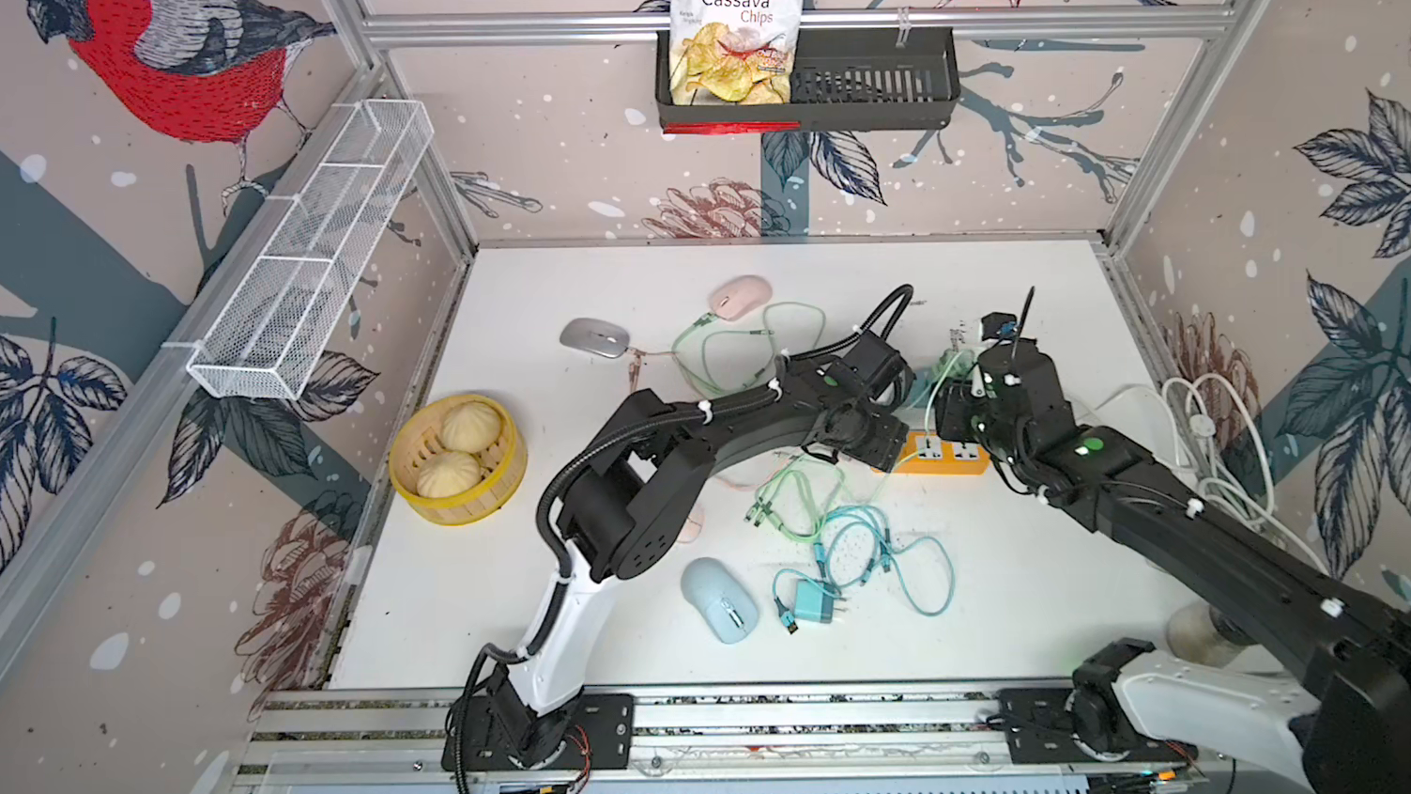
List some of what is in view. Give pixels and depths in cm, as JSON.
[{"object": "teal multi-head charging cable", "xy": [854, 547], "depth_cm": 88.0}, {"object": "teal USB charger", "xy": [820, 601], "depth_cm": 81.2}, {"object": "pink wireless mouse", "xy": [734, 297], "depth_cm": 111.5}, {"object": "aluminium back crossbar", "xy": [378, 27], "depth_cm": 94.1}, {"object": "yellow bamboo steamer basket", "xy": [458, 459], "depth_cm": 90.6}, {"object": "silver wireless mouse", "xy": [604, 338], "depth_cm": 108.0}]
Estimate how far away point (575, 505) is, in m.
0.552
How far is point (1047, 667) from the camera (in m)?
0.787
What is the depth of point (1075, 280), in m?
1.187
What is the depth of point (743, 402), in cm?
61.9
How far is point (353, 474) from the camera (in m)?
0.952
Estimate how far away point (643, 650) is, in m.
0.811
